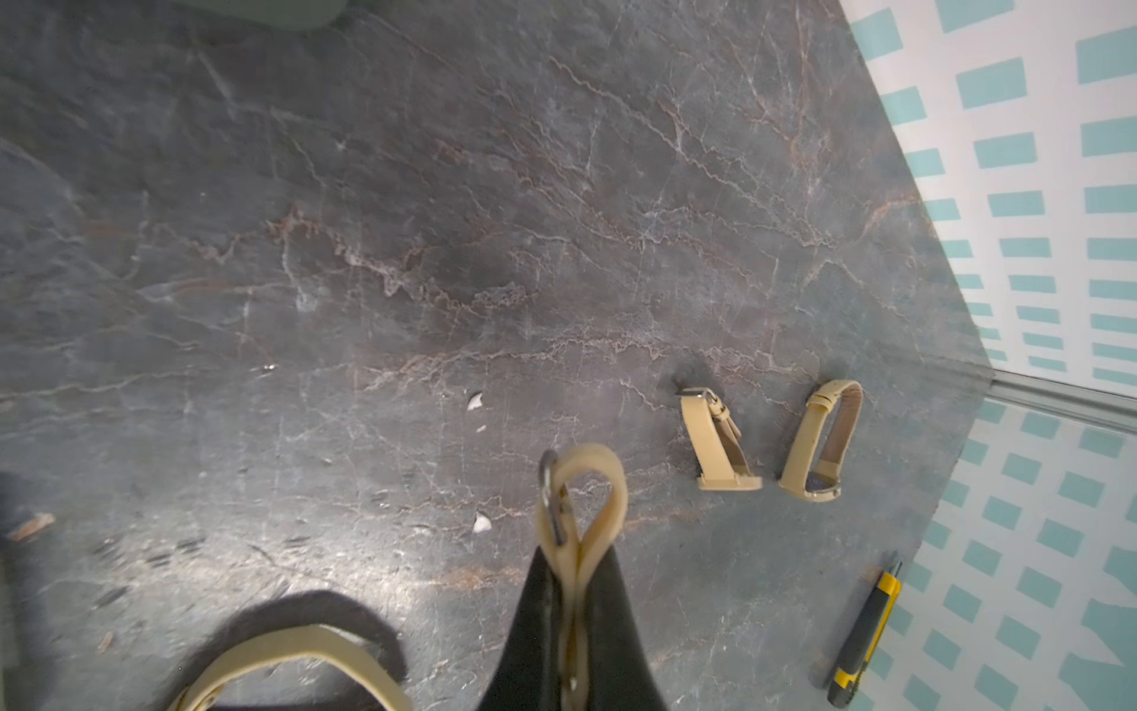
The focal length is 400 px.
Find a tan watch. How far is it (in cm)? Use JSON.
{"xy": [712, 431], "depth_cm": 23.8}
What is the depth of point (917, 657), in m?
0.554
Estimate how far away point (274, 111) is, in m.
0.132
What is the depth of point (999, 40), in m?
0.262
